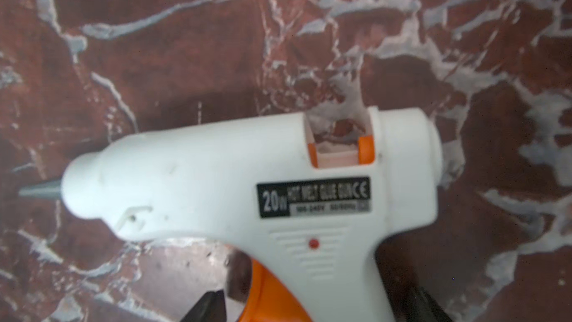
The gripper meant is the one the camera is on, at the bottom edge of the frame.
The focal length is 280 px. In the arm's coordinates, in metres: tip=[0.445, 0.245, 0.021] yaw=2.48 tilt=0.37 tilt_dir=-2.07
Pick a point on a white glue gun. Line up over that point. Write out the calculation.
White glue gun: pixel (241, 183)
Where the gripper would land: (314, 305)
Error right in the image ≈ -0.018 m
Error up in the image ≈ 0.043 m
Image right, in the arm's axes = (cos(yaw), sin(yaw)) = (cos(2.48), sin(2.48)) = (-0.789, 0.614)
Image up, in the arm's axes = (-sin(yaw), cos(yaw)) = (-0.614, -0.789)
Move = error right * image right + error up * image up = -0.018 * (-0.789, 0.614) + 0.043 * (-0.614, -0.789) = (-0.012, -0.045) m
New position = tip + move = (0.445, 0.245) + (-0.012, -0.045) = (0.433, 0.200) m
Length of the move = sqrt((-0.012)^2 + (-0.045)^2) = 0.047 m
Already lined up (within 0.02 m)? 0.047 >= 0.02, so no
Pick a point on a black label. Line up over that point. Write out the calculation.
Black label: pixel (343, 195)
Where the gripper would land: (314, 305)
Error right in the image ≈ 0.008 m
Error up in the image ≈ 0.040 m
Image right, in the arm's axes = (cos(yaw), sin(yaw)) = (cos(2.48), sin(2.48)) = (-0.789, 0.614)
Image up, in the arm's axes = (-sin(yaw), cos(yaw)) = (-0.614, -0.789)
Move = error right * image right + error up * image up = 0.008 * (-0.789, 0.614) + 0.040 * (-0.614, -0.789) = (-0.031, -0.027) m
New position = tip + move = (0.445, 0.245) + (-0.031, -0.027) = (0.414, 0.218) m
Length of the move = sqrt((-0.031)^2 + (-0.027)^2) = 0.041 m
Already lined up (within 0.02 m)? 0.041 >= 0.02, so no
